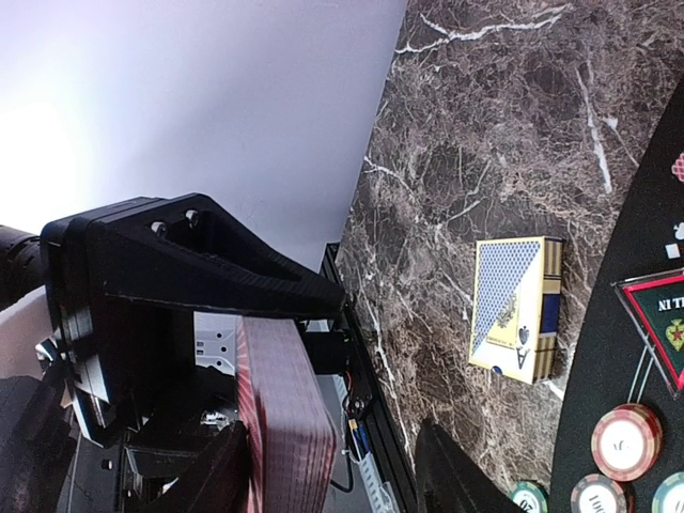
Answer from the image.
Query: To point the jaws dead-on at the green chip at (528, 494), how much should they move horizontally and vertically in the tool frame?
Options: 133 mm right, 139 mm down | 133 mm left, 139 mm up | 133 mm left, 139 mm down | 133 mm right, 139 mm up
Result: 133 mm right, 139 mm down
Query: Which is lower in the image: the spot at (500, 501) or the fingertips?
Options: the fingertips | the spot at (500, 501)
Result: the spot at (500, 501)
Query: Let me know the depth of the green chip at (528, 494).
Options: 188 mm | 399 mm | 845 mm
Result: 188 mm
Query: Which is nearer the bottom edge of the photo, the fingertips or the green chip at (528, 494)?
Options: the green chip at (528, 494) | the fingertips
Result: the green chip at (528, 494)
